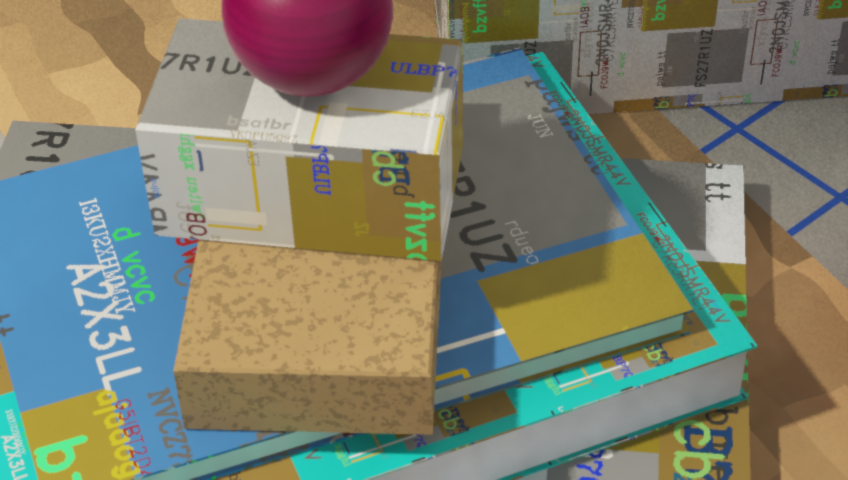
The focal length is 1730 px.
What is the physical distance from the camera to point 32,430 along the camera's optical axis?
0.45m

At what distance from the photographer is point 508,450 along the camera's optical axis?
468mm

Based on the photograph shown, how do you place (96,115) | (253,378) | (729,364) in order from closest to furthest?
(253,378) < (729,364) < (96,115)

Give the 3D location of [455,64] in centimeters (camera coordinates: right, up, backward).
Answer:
(0.8, 4.6, -45.1)

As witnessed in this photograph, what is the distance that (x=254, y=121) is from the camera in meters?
0.44

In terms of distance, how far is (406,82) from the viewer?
446 mm

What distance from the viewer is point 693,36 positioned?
1.909 feet

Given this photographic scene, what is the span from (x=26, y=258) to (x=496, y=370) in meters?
0.14

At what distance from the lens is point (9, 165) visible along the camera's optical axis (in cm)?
57.0

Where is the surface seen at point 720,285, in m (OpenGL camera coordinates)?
(0.090, -0.014, -0.526)

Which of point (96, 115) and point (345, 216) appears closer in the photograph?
point (345, 216)

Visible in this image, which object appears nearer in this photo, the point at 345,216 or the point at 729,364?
the point at 345,216

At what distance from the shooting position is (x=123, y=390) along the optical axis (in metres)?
0.46

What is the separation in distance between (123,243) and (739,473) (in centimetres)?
18.5

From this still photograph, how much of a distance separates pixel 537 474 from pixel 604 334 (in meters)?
0.04

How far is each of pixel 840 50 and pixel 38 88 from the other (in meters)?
0.28

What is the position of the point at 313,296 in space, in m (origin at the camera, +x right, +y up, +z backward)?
(-0.029, -0.015, -0.447)

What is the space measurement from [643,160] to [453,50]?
0.13m

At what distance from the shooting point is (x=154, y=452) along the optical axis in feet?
1.45

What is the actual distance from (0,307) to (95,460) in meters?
0.06

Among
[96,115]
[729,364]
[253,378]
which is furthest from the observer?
[96,115]

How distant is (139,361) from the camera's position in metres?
0.47
